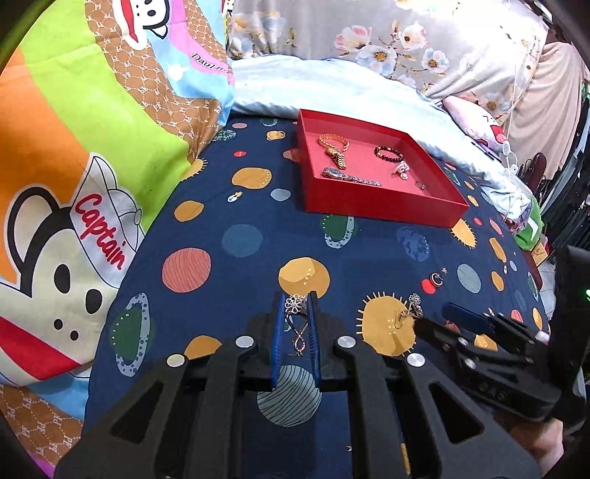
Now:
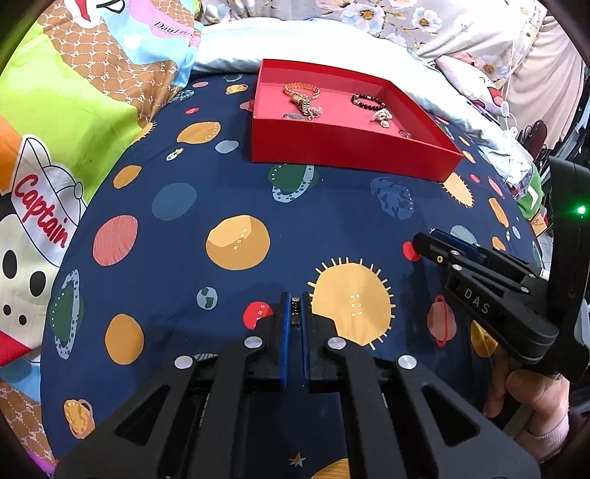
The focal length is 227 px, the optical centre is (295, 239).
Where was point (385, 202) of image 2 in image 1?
[409, 248]
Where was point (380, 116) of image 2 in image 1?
[400, 169]
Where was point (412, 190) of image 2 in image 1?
[428, 237]
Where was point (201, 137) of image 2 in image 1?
[256, 183]
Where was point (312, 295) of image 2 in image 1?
[360, 319]
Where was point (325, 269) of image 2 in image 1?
[369, 300]
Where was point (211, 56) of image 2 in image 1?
[249, 99]
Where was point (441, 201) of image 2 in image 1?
[450, 245]
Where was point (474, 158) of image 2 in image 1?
[477, 202]
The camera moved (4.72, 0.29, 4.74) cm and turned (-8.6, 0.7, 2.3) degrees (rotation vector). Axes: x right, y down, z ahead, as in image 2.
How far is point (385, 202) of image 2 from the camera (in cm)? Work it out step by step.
Match in image 1: (409, 248)
Lens distortion: too large to triangulate
Depth ≈ 20.4 cm
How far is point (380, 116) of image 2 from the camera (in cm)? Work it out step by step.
Match in image 1: (400, 169)
Lens distortion: too large to triangulate
Depth ≈ 28.8 cm
